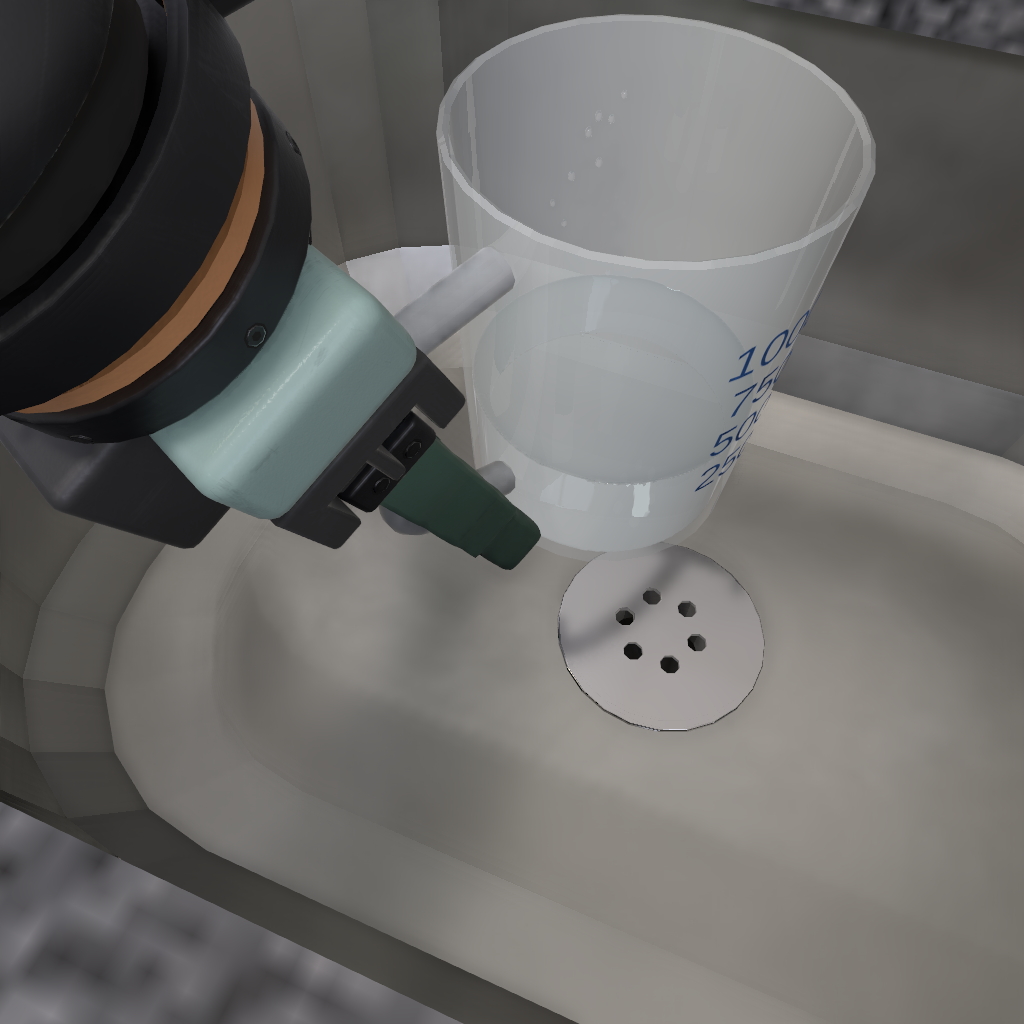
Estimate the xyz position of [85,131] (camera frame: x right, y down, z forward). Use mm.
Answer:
(-47, -42, 90)

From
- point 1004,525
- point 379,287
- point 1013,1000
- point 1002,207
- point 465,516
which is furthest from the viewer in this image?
point 379,287

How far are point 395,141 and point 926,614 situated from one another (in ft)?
0.86

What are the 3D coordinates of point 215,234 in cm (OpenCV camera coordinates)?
(-3.7, -3.4, 10.1)

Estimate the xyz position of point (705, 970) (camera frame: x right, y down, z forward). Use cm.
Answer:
(5.4, 12.8, 22.7)

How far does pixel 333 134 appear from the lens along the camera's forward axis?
0.992ft

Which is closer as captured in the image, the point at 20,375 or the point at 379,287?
the point at 20,375

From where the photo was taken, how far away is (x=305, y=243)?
0.399ft

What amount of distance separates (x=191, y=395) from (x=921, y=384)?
0.954 feet

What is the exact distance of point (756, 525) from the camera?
0.31 m

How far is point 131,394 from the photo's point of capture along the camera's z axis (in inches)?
4.46

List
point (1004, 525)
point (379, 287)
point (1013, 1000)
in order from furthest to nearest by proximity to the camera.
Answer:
point (379, 287)
point (1004, 525)
point (1013, 1000)

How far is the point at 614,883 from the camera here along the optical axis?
239 mm

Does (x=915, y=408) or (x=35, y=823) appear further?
(x=915, y=408)

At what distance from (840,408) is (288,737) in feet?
0.81

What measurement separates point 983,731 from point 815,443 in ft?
0.40

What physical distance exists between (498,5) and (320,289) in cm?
20.4

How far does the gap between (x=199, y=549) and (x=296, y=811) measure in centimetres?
10.3

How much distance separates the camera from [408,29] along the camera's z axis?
0.921 ft

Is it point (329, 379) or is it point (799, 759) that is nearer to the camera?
point (329, 379)

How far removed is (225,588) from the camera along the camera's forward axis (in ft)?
0.95

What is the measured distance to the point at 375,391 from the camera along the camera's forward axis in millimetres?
131

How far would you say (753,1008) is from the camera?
222mm
